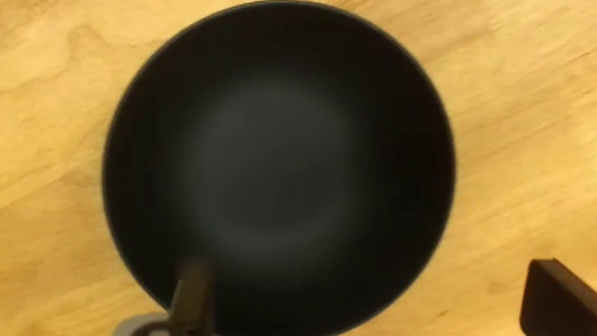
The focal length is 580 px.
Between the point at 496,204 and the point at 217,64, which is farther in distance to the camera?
the point at 496,204

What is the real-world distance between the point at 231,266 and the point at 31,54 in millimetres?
176

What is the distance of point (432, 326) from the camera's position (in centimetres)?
39.4

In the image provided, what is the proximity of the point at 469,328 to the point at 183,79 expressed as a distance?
9.90 inches

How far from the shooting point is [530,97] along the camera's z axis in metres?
0.37

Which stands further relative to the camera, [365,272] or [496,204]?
[496,204]

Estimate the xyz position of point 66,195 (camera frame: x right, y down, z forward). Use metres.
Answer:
(-0.149, 0.017, 0.361)

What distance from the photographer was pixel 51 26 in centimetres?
34.2

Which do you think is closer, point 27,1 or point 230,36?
point 230,36

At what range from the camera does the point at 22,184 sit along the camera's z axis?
1.174ft

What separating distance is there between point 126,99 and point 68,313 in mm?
173

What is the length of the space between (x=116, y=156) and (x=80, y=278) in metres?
0.12

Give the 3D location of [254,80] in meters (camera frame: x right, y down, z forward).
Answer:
(-0.026, -0.051, 0.342)

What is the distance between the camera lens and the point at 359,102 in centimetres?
34.1

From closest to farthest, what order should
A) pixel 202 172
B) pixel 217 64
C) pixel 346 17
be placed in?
pixel 346 17 < pixel 217 64 < pixel 202 172

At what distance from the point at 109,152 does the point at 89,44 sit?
8.7cm

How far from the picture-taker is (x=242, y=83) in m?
0.34

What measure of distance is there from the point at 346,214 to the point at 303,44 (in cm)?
11.0

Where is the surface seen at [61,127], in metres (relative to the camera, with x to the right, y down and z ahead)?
(-0.147, -0.025, 0.353)

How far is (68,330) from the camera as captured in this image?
0.38 m

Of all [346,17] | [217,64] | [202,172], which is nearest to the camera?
[346,17]

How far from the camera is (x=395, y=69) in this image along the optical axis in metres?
0.30

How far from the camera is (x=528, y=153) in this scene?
0.38 metres
